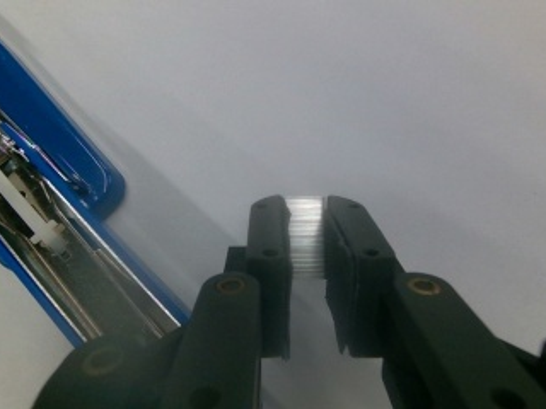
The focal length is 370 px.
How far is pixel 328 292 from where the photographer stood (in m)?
0.097

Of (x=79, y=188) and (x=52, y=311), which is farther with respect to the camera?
(x=79, y=188)

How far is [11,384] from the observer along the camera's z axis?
12.3 cm

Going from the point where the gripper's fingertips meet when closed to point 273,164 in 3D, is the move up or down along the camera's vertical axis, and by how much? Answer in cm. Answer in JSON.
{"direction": "up", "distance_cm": 2.4}

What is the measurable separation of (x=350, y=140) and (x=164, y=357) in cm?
10.8

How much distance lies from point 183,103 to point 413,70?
0.095 meters

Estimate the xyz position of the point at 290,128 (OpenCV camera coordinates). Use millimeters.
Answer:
(7, -30, 146)

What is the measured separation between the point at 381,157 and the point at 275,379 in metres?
0.088

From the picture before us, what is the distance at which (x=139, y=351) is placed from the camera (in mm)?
60

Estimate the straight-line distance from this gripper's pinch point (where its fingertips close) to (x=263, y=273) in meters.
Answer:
0.039

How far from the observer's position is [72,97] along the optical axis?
153mm

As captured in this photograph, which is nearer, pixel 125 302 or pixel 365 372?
pixel 125 302

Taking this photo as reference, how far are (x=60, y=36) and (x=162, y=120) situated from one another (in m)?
0.065

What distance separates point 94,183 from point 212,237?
0.150 ft

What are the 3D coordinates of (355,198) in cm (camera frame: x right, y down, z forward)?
(3.1, -0.2, 13.7)

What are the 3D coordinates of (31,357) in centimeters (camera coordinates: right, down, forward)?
(-8.3, 5.2, 12.5)

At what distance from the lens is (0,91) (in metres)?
0.143

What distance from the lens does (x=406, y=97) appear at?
14.8cm

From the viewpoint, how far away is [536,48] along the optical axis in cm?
15.2

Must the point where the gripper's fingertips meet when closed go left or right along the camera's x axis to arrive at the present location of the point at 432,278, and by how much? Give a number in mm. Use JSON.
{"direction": "right", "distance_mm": 23}

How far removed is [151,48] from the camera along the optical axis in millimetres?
158

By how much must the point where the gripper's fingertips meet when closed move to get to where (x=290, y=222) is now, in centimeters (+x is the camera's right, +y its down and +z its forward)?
(-0.3, -0.4, -1.3)

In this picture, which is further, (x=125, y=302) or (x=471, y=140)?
(x=471, y=140)

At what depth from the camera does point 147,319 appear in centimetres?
8.4

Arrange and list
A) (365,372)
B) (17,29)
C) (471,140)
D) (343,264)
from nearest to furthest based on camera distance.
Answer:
(343,264) → (365,372) → (471,140) → (17,29)

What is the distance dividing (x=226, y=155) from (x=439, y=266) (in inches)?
3.44

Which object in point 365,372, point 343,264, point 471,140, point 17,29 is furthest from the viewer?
point 17,29
